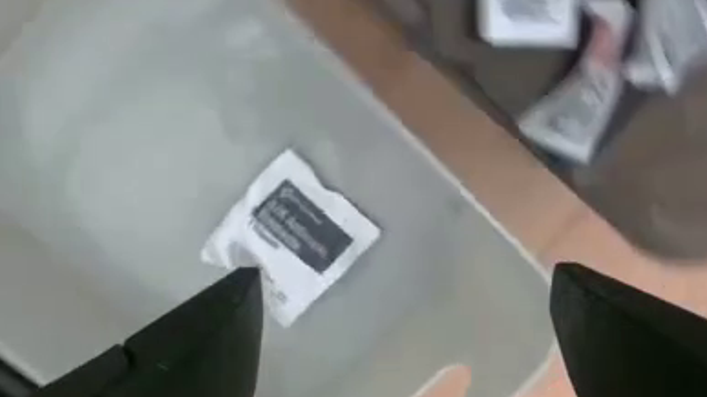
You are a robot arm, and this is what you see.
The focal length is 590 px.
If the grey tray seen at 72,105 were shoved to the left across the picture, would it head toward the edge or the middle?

the edge

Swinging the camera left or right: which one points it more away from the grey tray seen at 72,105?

right

